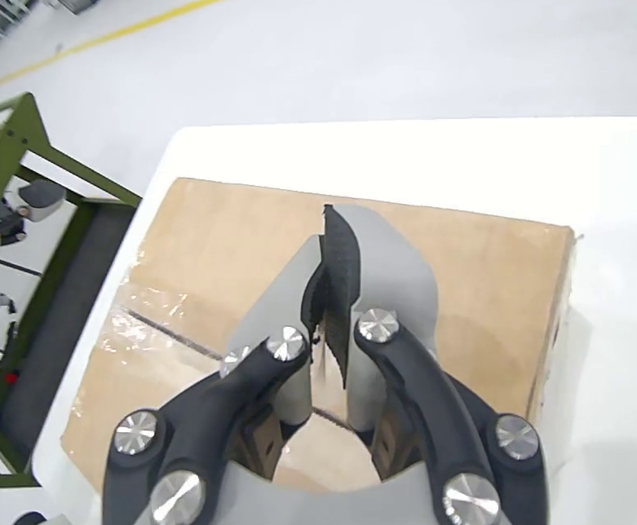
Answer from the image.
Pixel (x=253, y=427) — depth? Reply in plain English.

Pixel (x=253, y=427) is at a depth of 7.8 centimetres.

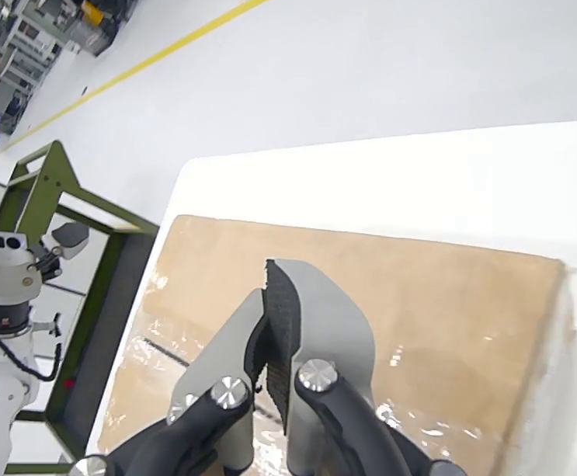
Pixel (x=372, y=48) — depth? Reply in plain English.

Pixel (x=372, y=48) is at a depth of 148.8 centimetres.

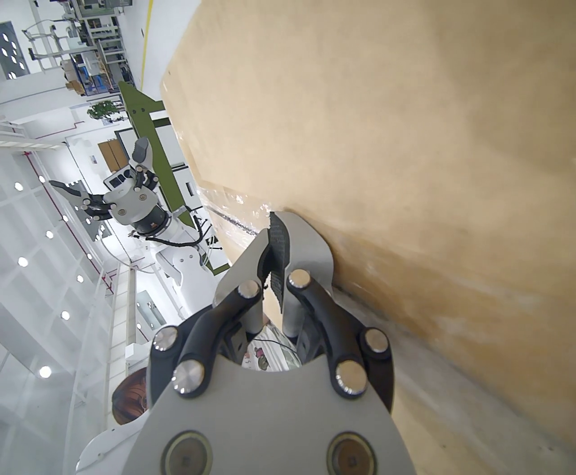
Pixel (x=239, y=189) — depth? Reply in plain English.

Pixel (x=239, y=189) is at a depth of 14.2 centimetres.

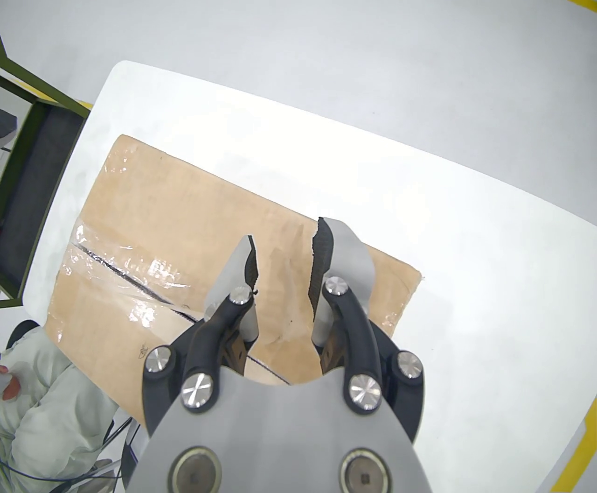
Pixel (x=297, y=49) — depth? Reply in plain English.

Pixel (x=297, y=49) is at a depth of 104.1 centimetres.

